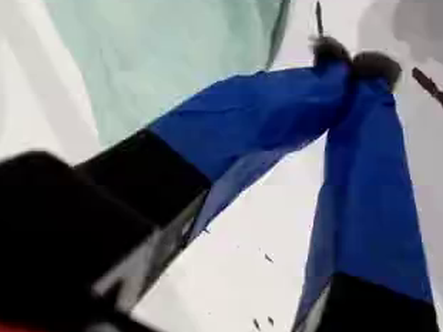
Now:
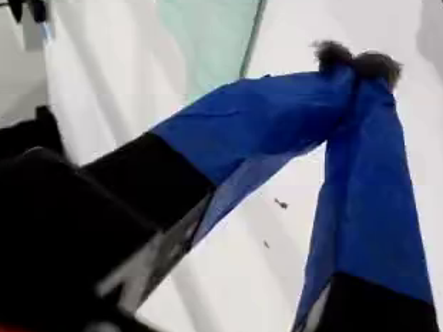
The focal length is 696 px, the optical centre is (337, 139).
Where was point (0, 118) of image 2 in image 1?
out of view
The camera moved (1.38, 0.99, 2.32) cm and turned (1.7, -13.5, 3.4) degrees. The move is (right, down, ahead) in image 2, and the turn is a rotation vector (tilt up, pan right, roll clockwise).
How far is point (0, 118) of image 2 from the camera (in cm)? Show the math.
Match in image 1: out of view, so can't triangulate
Depth ≈ 93.0 cm
